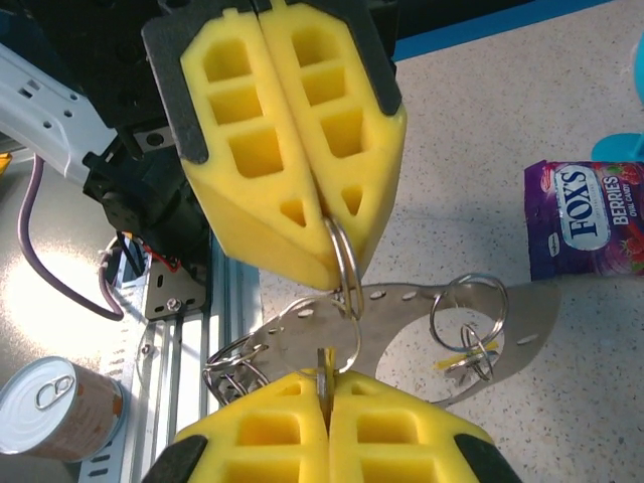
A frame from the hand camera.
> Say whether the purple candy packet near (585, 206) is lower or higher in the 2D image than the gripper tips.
Higher.
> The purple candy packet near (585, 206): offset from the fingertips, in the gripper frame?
233 mm to the right / 52 mm down / 263 mm forward.
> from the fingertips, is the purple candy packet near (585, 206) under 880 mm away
Yes.
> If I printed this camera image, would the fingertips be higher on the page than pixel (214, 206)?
No.
